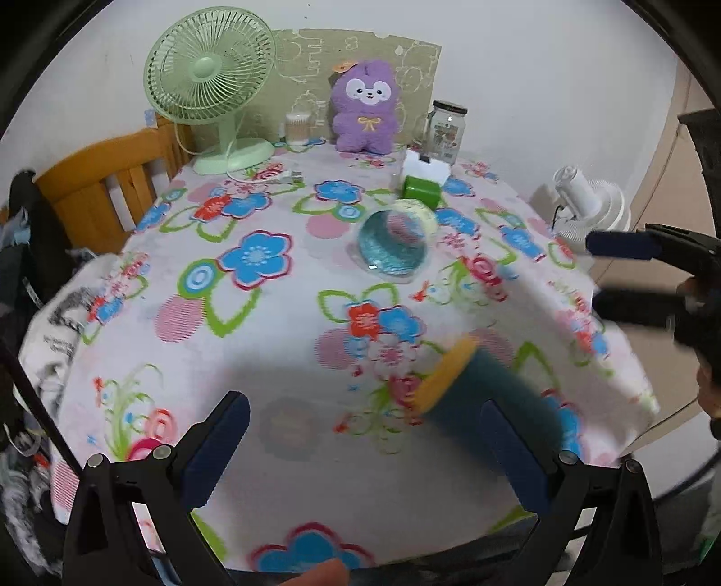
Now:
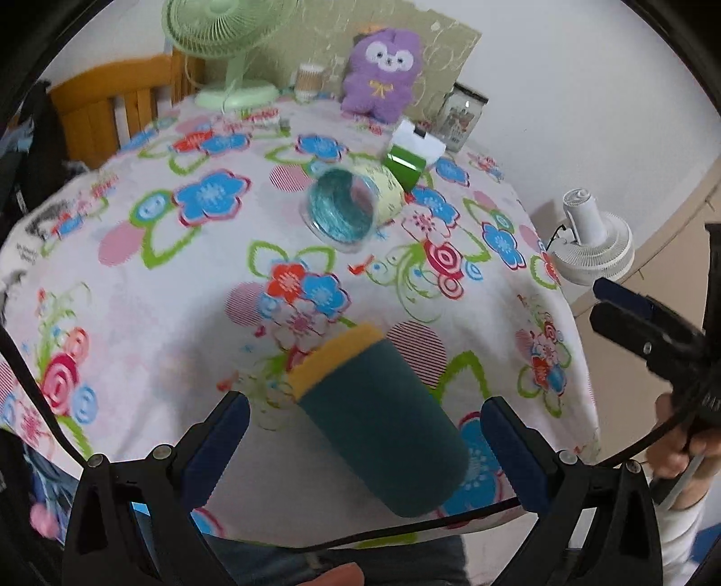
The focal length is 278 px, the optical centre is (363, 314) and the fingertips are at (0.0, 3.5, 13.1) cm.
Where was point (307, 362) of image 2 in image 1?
[427, 383]
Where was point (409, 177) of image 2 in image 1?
[431, 203]
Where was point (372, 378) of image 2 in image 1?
[482, 380]
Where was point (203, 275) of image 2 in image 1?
[282, 332]
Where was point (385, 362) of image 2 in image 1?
[487, 364]
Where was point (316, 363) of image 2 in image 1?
[436, 382]
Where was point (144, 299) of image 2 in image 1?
[227, 367]
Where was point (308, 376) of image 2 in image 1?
[431, 395]
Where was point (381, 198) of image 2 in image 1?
[425, 228]
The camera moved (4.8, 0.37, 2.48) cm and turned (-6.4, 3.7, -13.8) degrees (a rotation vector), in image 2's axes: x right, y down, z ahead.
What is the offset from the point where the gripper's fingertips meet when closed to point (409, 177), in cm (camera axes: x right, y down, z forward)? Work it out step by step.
Match in image 1: (431, 203)
Lens distortion: too large to triangulate
Estimated depth ~ 29.8 cm
Right of the camera ~ 5.5 cm
Down from the camera ~ -16.3 cm
From the fingertips = (right, down, depth) - fingertips = (5.5, -16.3, 29.8) - (0.0, 3.5, 13.1) = (5.5, -19.8, 16.7) cm
Between the fingers? no
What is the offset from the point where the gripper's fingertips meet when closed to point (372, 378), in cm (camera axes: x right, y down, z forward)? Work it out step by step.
Match in image 1: (482, 380)
Lens distortion: too large to triangulate
Estimated depth ~ 12.8 cm
Right of the camera = (x - centre x) * depth / focal length = (372 - 363) * 12.8 / 278 = 0.4 cm
Down from the camera = (y - centre y) * depth / focal length = (378 - 314) * 12.8 / 278 = 2.9 cm
From the fingertips = (right, down, depth) - fingertips = (0.4, 2.9, 12.8) - (0.0, 3.5, 13.1) = (0.4, -0.6, -0.3) cm
Between the fingers? yes
